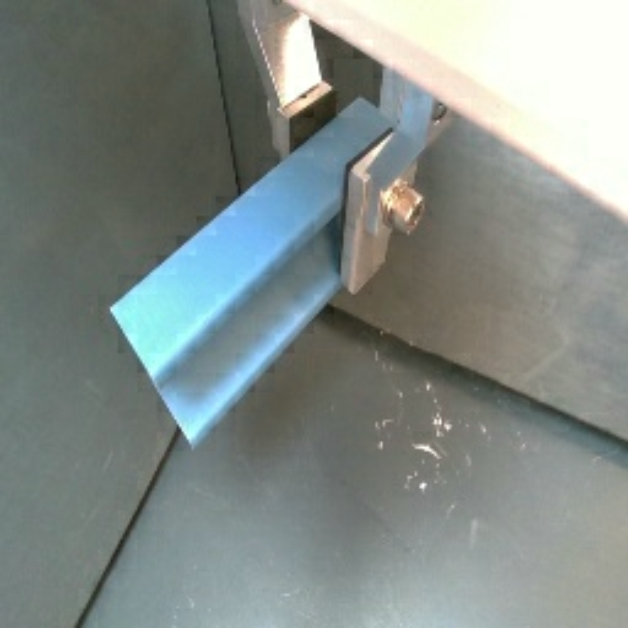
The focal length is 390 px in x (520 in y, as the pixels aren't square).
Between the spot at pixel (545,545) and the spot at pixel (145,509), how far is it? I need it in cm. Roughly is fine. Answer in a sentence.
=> I'd say 21 cm.
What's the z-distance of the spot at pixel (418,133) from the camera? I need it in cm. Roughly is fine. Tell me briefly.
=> Depth: 11 cm.
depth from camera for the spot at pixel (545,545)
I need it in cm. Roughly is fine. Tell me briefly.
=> 19 cm from the camera.
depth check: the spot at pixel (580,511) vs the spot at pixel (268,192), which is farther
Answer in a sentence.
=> I think the spot at pixel (580,511).
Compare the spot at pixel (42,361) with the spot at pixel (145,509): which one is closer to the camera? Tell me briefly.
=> the spot at pixel (42,361)
